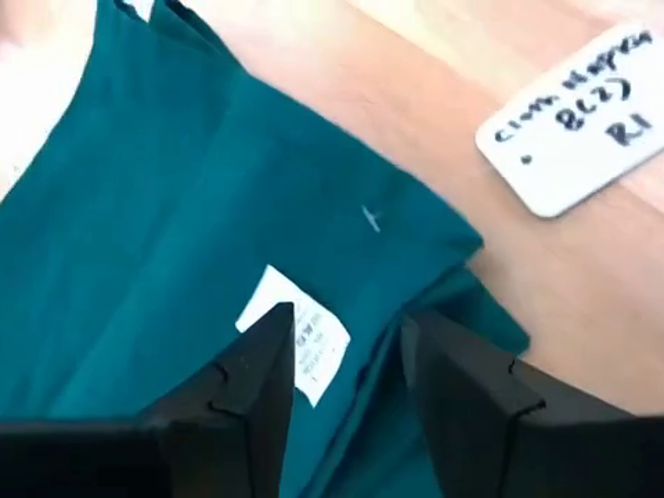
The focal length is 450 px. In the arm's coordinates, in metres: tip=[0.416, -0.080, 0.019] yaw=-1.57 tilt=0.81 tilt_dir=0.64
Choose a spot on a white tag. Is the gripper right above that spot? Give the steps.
White tag: pixel (627, 96)
Where the gripper would land: (395, 330)
Offset right in the picture ≈ 0.065 m
Offset up in the picture ≈ 0.058 m
Picture right, in the arm's axes = (cos(yaw), sin(yaw)) = (cos(-1.57), sin(-1.57)) = (0.001, -1.000)
Picture up, in the arm's axes = (-sin(yaw), cos(yaw)) = (1.000, 0.001)
Move = offset right * picture right + offset up * picture up = 0.065 * (0.001, -1.000) + 0.058 * (1.000, 0.001) = (0.058, -0.065) m
Goal = tip + move = (0.416, -0.080) + (0.058, -0.065) = (0.474, -0.145) m
Distance to move = sqrt(0.058^2 + (-0.065)^2) = 0.087 m
Lined up (within 0.02 m)? 0.087 >= 0.02, so no
